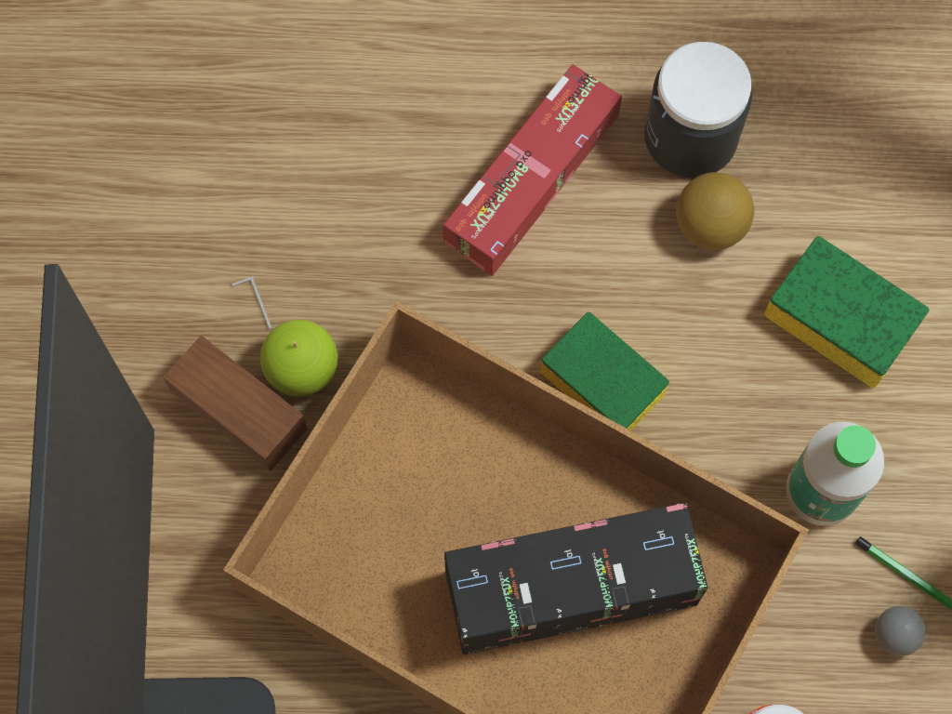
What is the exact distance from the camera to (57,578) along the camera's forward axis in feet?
3.410

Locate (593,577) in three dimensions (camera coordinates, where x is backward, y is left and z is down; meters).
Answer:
(-1.409, -0.091, 0.172)

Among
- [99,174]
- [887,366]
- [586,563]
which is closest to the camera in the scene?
[586,563]

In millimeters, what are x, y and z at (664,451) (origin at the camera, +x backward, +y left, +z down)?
(-1446, -150, 75)

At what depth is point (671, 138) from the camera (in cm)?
154.3

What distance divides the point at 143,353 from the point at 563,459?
1.214 feet

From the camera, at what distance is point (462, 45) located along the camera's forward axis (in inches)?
64.81

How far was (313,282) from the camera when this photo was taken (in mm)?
1571

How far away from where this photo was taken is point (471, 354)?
1.484m

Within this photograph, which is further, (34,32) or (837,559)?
(34,32)

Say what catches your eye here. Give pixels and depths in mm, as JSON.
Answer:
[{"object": "bottle", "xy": [835, 473], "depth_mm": 1401}, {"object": "jar", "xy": [697, 109], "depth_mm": 1507}]

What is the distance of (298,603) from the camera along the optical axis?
4.848ft

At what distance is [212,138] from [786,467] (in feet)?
1.904

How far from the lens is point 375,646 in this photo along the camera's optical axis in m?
1.467

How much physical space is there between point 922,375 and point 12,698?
2.630 feet

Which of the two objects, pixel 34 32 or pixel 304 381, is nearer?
pixel 304 381

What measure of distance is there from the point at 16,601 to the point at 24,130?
16.72 inches

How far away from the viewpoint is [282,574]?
148.6 cm
